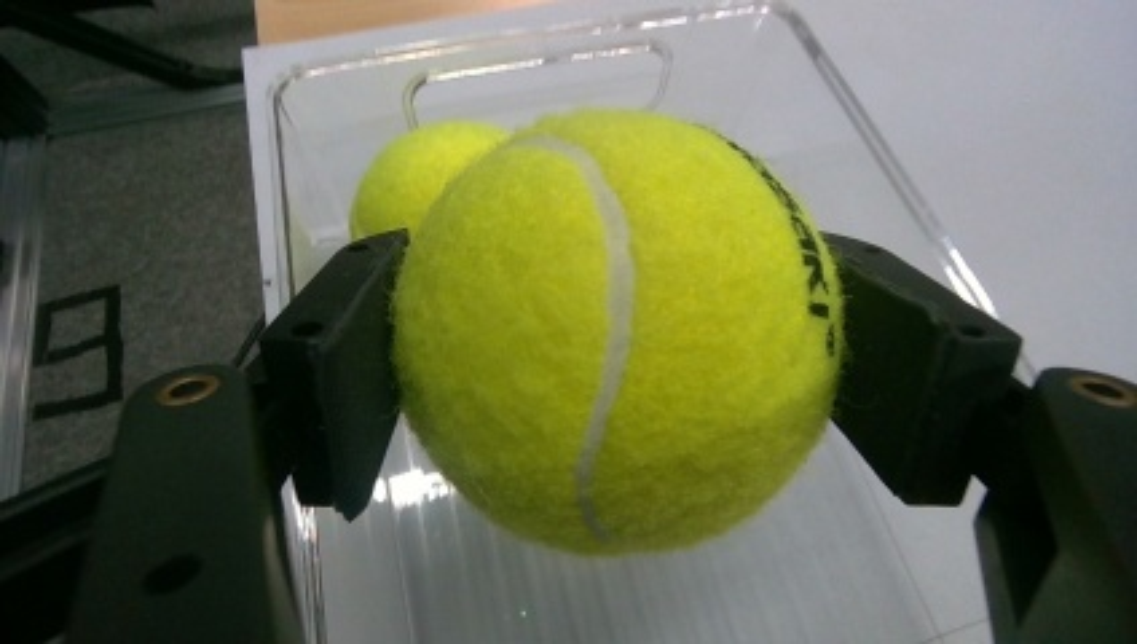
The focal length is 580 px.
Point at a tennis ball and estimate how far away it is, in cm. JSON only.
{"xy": [620, 342], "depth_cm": 7.3}
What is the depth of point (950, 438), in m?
0.08
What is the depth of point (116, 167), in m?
1.05
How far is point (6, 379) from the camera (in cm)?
86.7
